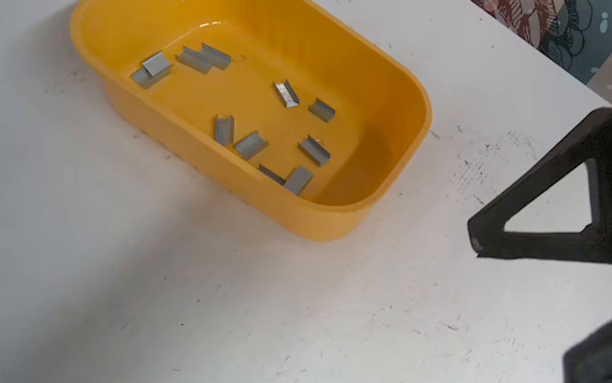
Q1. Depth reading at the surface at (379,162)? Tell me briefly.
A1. Roughly 41 cm from the viewpoint.

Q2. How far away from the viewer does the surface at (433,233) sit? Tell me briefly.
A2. Close to 38 cm.

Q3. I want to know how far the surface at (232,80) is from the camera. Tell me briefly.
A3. The camera is 44 cm from the surface at (232,80).

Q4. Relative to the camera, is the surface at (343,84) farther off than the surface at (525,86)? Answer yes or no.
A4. no

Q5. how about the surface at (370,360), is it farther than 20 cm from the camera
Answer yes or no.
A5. yes

